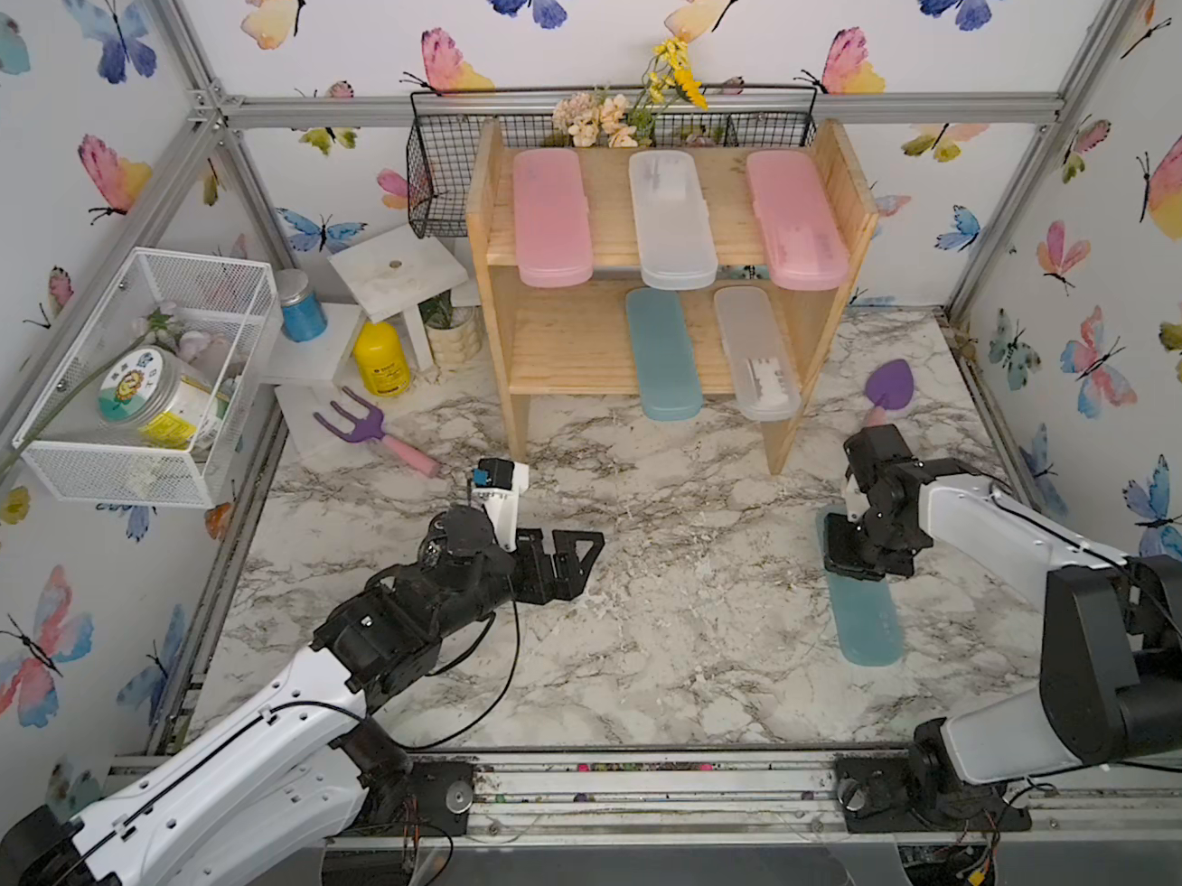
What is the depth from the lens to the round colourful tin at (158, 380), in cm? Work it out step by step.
True span ~ 6.8 cm
Edge pixels: (158, 346), (158, 415)
Span in the image = 415 - 346 = 69 px
Focal length ~ 680 px
Depth = focal length * true span / span in the image = 680 * 6.8 / 69 = 67.0 cm
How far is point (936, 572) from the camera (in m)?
0.924
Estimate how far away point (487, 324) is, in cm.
77.0
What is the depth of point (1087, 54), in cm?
89.3
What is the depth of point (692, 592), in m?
0.908
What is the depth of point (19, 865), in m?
0.406
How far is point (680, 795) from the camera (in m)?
0.767
